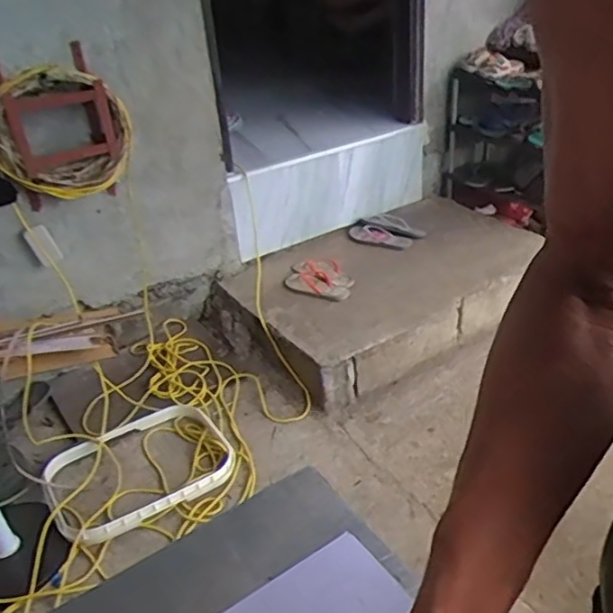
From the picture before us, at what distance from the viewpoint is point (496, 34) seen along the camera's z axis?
254.5 centimetres

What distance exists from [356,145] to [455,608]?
7.384 ft

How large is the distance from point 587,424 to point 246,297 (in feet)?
5.734

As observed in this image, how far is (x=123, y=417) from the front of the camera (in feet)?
5.762

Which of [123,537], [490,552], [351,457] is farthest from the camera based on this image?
[351,457]

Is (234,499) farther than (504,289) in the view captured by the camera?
No

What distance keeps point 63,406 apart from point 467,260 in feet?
4.446

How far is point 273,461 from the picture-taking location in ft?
5.405

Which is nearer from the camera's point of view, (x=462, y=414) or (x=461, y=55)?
(x=462, y=414)

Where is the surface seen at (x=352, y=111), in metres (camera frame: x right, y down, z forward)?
(0.196, -0.824, 2.651)

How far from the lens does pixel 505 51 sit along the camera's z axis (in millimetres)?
2450

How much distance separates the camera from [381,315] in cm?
188.3

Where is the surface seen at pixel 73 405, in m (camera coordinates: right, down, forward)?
(-0.708, 0.300, 1.897)

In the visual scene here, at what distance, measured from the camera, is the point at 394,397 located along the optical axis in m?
1.811

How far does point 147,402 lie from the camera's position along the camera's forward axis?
179.2 cm

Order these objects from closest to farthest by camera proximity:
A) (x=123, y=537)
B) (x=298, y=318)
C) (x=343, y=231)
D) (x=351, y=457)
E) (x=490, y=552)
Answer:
(x=490, y=552)
(x=123, y=537)
(x=351, y=457)
(x=298, y=318)
(x=343, y=231)

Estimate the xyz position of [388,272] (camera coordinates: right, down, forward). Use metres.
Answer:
(0.280, -0.115, 2.128)

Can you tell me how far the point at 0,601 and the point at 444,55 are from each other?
2326mm

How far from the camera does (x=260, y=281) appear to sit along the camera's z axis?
6.720ft

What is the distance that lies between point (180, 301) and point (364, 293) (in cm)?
61.1

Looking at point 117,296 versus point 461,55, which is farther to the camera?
point 461,55

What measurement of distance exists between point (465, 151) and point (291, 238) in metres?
0.935

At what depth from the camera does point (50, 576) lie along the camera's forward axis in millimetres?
1347
